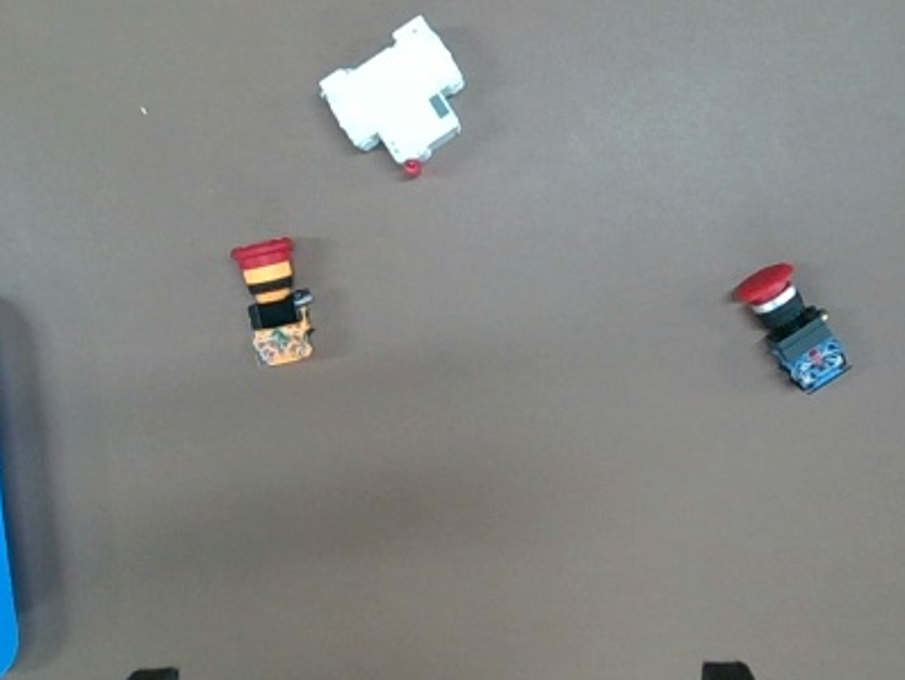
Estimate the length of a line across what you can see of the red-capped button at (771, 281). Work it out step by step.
Physical size ≈ 3.7 cm
Edge pixels: (740, 298), (795, 270)
Size in the image = √((795 - 740)² + (298 - 270)²) = 62 px
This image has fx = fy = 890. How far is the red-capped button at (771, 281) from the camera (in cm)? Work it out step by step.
Depth = focal length × physical size / size in the image = 890 × 3.7 / 62 = 53.1 cm
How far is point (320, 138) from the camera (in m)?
0.561
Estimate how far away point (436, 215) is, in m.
0.567
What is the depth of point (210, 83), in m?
0.557
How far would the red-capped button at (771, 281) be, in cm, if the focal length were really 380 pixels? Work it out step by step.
Depth = focal length × physical size / size in the image = 380 × 3.7 / 62 = 22.7 cm
